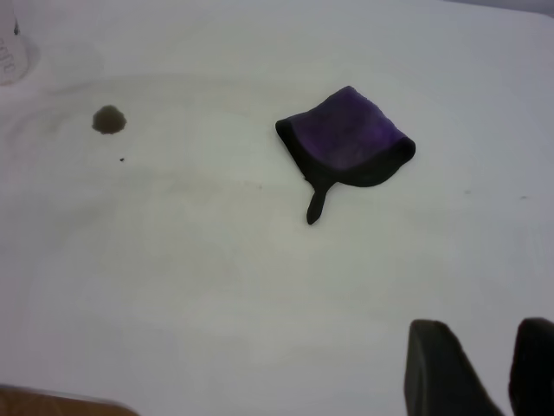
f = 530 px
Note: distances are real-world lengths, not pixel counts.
distance from the spot at pixel (x=542, y=101) to the spot at pixel (x=475, y=88) is roughly 79 millimetres
The estimated distance from the spot at pixel (x=227, y=356) to the spot at pixel (x=452, y=237) is 253 millimetres.
From the viewpoint of this photo, the spot at pixel (x=452, y=237) is 534 millimetres away.
The spot at pixel (x=375, y=338) appears at a camera distance of 477 millimetres.
Comparing how far the spot at pixel (x=475, y=88) and the spot at pixel (x=112, y=399) are from the camera, the nearer is the spot at pixel (x=112, y=399).
